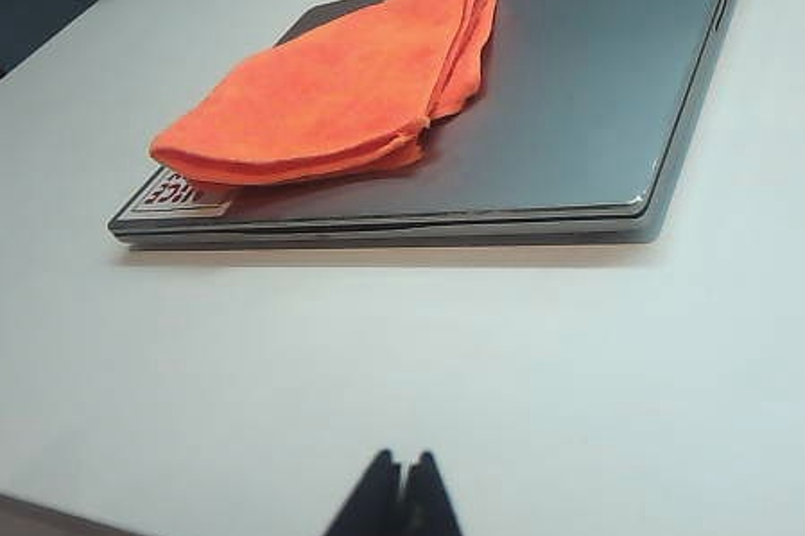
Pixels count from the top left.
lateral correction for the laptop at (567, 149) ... right
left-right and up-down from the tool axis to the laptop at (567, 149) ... right 3.8cm and down 8.1cm
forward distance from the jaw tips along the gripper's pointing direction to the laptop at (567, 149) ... 21.9cm
